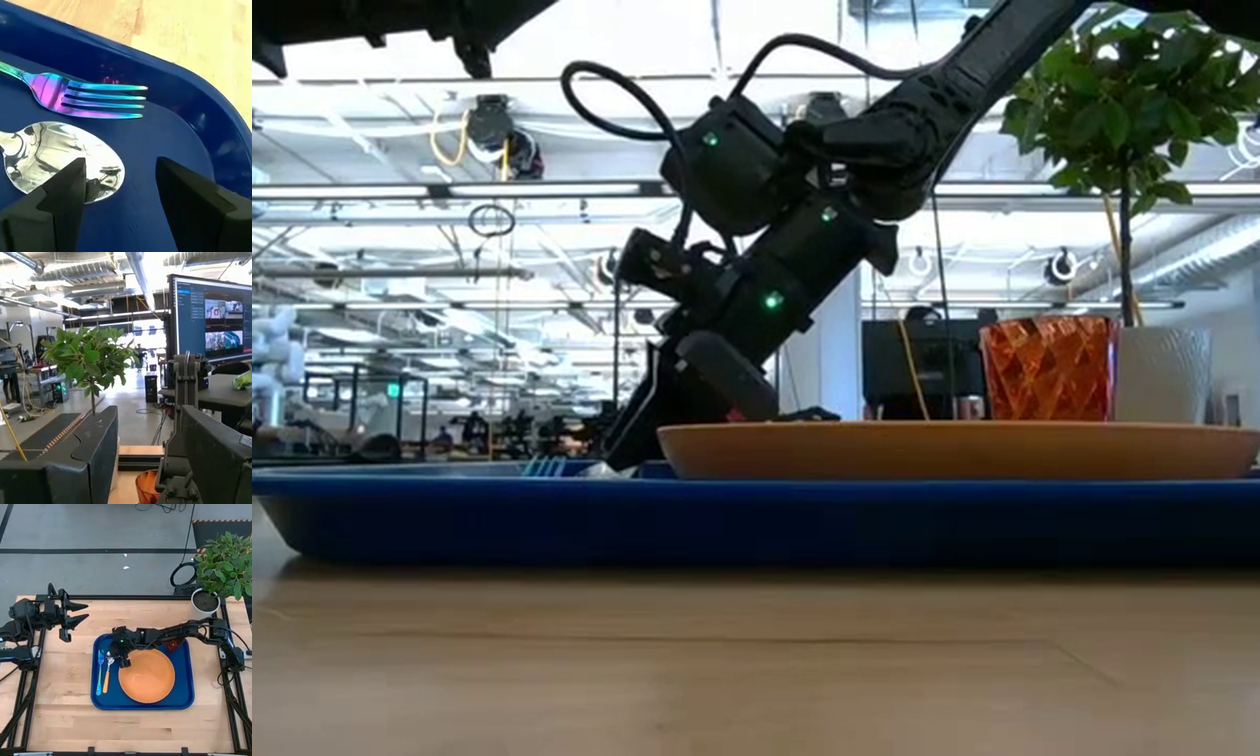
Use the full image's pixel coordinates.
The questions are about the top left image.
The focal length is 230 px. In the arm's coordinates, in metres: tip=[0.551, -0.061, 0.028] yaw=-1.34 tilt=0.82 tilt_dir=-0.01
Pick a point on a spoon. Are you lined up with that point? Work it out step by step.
Spoon: pixel (48, 162)
Spot straight below the gripper: (111, 172)
Gap right in the picture ≈ -0.033 m
Gap up in the picture ≈ 0.004 m
Picture right, in the arm's axes = (cos(yaw), sin(yaw)) = (cos(-1.34), sin(-1.34)) = (0.229, -0.973)
Picture up, in the arm's axes = (-sin(yaw), cos(yaw)) = (0.973, 0.229)
Move = gap right * picture right + gap up * picture up = -0.033 * (0.229, -0.973) + 0.004 * (0.973, 0.229) = (-0.004, 0.033) m
Target = tip + move = (0.551, -0.061) + (-0.004, 0.033) = (0.547, -0.028) m
Length of the move = sqrt((-0.004)^2 + 0.033^2) = 0.033 m
Lined up (within 0.02 m)? 0.033 >= 0.02, so no
